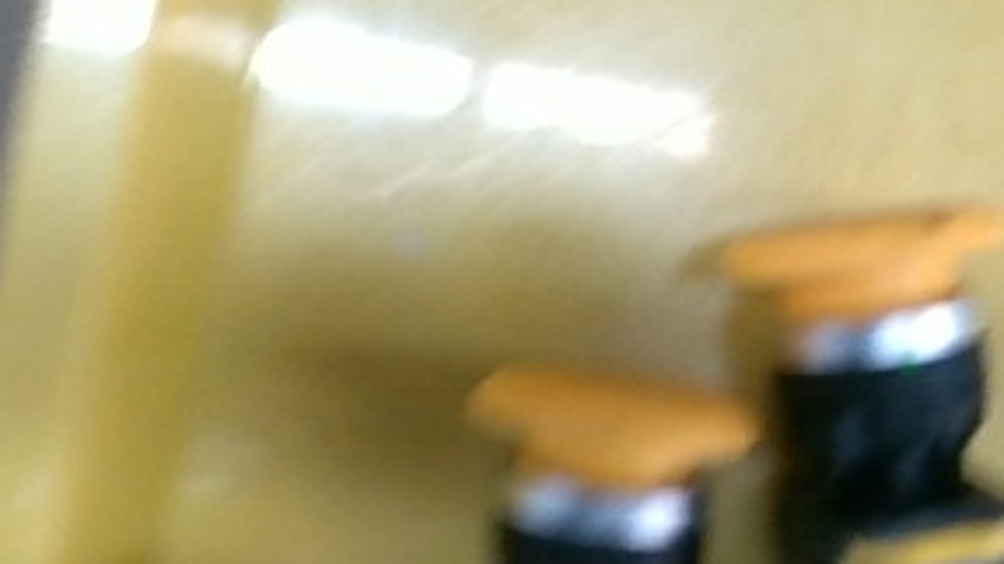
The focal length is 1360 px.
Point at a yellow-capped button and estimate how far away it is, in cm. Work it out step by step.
Location: (603, 429)
Endpoints: (466, 408), (742, 452)
Apparent size = sqrt((742 - 466)^2 + (452 - 408)^2) = 279 px
True size: about 3.8 cm
Distance from the camera = focal length * true size / apparent size = 1360 * 3.8 / 279 = 18.5 cm
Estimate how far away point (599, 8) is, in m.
0.200
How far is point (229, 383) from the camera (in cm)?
20.2
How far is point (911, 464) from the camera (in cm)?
18.2
